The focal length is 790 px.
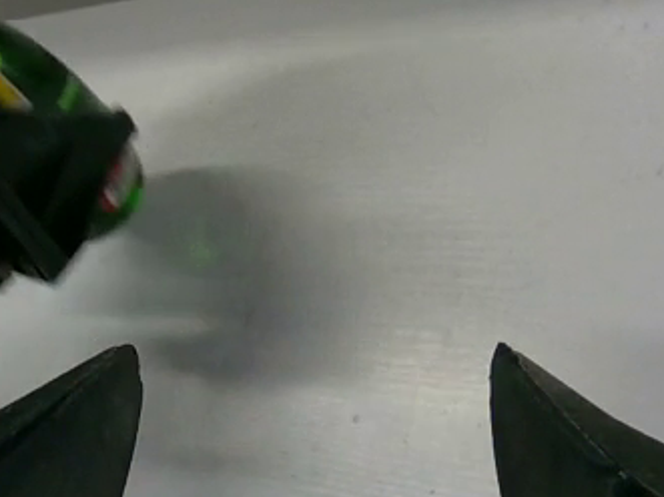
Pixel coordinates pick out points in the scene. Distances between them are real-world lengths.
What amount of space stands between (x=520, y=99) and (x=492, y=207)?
53mm

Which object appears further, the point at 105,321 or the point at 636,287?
the point at 105,321

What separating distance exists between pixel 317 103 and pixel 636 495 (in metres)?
0.340

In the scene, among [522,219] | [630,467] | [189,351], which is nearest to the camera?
[630,467]

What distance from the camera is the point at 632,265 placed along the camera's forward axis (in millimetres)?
313

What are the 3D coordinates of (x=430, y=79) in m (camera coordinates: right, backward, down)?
(0.047, -0.379, -0.081)

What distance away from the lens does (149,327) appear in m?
0.397

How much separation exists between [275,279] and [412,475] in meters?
0.114

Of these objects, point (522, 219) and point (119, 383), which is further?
point (522, 219)

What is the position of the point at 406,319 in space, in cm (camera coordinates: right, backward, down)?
(3.2, -34.3, 3.1)

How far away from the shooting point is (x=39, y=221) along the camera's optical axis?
290mm

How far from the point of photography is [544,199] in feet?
1.103

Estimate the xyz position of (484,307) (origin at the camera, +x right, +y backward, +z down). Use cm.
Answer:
(6.4, -33.1, 2.5)

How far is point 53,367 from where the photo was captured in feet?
1.354

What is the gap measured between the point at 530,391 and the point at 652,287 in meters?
0.213

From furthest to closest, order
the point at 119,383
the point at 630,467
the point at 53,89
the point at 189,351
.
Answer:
the point at 189,351 → the point at 53,89 → the point at 119,383 → the point at 630,467

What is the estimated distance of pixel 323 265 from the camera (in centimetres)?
36.9

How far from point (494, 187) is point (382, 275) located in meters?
0.063

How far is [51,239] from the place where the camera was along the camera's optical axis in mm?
293

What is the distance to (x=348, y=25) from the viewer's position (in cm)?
41.0

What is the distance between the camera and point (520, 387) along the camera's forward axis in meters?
0.121

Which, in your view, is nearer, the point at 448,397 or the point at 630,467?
the point at 630,467

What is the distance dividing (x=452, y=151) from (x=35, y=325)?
0.795 feet
